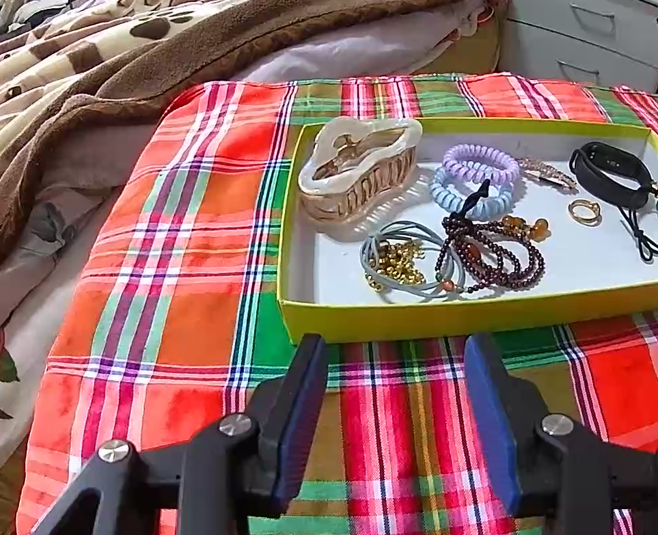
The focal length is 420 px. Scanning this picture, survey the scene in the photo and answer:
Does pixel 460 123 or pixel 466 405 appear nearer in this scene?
pixel 466 405

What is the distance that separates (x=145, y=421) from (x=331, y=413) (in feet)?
0.29

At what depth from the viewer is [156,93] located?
0.45 m

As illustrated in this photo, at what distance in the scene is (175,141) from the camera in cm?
33.5

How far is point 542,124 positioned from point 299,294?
0.690 ft

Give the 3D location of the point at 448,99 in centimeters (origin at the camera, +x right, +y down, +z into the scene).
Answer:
(10.0, -14.4, 32.8)

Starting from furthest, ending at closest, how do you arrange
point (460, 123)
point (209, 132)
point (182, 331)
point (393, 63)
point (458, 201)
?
point (393, 63)
point (209, 132)
point (460, 123)
point (458, 201)
point (182, 331)

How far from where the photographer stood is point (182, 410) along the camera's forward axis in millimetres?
182

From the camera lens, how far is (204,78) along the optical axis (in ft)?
1.55

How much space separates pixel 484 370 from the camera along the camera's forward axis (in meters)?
0.10

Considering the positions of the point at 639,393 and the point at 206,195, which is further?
the point at 206,195

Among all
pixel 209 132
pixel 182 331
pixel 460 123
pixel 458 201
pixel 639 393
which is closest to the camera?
pixel 639 393

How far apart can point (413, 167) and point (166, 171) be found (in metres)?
0.18

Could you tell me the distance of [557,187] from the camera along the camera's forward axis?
0.26 meters

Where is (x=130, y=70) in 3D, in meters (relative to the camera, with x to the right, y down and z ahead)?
(-0.261, -0.239, 0.449)

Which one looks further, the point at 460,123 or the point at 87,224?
the point at 87,224

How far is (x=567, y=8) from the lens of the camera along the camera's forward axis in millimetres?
666

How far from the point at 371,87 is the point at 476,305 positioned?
0.883ft

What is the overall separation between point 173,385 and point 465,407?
0.449ft

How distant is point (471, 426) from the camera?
0.17 metres

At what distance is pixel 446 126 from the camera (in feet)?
0.89

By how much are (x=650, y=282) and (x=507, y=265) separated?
0.08 m

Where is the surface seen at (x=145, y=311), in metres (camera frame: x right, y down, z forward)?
(-0.104, 0.026, 0.221)
